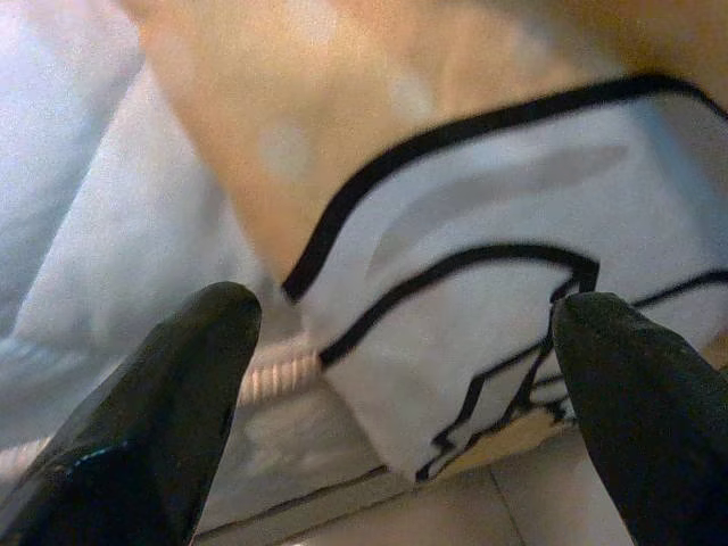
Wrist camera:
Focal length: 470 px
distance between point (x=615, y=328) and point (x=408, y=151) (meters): 0.059
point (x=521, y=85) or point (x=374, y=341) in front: point (x=521, y=85)
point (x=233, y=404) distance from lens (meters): 0.091
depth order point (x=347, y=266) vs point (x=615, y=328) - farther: point (x=347, y=266)
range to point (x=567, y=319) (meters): 0.097
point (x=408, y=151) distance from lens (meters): 0.109
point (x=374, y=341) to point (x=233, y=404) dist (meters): 0.056
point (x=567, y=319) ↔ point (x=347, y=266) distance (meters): 0.055
